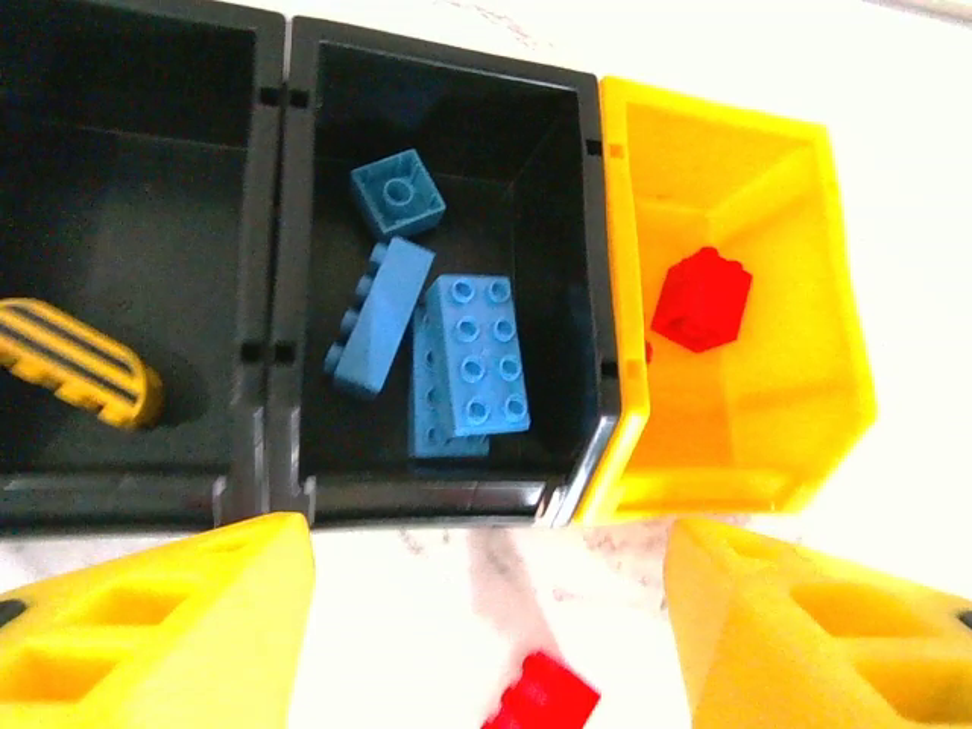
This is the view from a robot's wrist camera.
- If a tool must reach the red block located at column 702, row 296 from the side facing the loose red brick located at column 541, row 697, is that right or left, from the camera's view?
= left
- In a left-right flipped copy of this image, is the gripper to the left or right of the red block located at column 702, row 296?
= right
